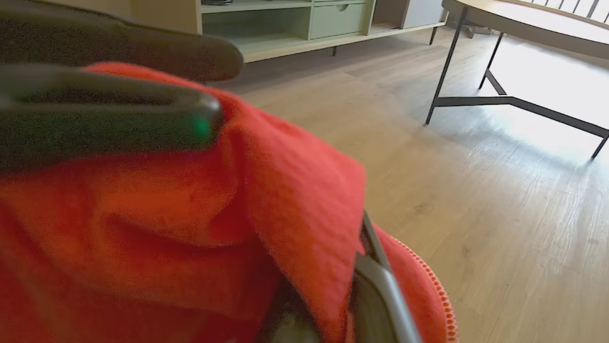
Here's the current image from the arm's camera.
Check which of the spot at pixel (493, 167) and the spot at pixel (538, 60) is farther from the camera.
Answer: the spot at pixel (538, 60)
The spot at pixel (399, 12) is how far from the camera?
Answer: 200 cm
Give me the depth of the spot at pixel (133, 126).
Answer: 7 cm
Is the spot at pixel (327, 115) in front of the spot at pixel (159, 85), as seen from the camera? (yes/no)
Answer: no
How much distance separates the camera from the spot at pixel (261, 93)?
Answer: 150 cm
